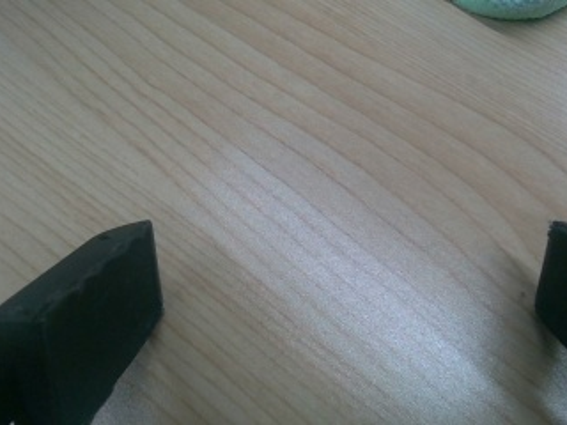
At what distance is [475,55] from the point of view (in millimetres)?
130

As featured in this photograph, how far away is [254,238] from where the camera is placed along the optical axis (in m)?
0.10

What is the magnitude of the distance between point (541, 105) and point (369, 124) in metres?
0.06

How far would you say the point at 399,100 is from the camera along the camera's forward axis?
4.85 inches

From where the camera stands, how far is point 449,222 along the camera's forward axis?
10.3cm

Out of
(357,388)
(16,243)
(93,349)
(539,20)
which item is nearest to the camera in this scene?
(93,349)

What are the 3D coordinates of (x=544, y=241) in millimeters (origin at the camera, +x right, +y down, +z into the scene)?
(71, 8, 98)

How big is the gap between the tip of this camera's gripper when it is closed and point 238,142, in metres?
0.04

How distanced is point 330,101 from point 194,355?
8.5 cm

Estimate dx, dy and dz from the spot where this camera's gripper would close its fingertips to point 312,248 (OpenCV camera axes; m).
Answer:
(-0.010, 0.001, -0.009)

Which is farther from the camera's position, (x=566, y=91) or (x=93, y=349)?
(x=566, y=91)

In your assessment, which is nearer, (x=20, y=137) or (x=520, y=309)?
(x=520, y=309)

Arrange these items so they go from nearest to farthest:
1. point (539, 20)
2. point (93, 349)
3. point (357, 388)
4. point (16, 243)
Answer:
point (93, 349), point (357, 388), point (16, 243), point (539, 20)

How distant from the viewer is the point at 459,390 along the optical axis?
3.32 inches

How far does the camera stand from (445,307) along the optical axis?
0.304ft

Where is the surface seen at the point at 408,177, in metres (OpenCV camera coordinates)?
(0.037, -0.010, 0.110)

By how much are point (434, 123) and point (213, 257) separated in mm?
79

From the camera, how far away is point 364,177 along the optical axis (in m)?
0.11

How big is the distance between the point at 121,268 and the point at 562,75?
0.15m

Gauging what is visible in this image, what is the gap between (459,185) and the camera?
108mm

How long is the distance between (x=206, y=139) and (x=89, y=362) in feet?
0.24

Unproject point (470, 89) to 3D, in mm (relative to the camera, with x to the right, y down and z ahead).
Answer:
(62, -41, 123)

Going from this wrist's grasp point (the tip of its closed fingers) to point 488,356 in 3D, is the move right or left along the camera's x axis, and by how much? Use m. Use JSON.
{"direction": "right", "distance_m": 0.031}

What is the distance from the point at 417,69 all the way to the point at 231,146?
69 millimetres

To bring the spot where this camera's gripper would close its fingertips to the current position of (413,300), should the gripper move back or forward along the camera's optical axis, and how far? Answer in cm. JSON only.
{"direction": "back", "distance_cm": 1.7}

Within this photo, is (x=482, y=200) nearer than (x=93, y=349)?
No

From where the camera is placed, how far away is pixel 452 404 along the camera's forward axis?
83 mm
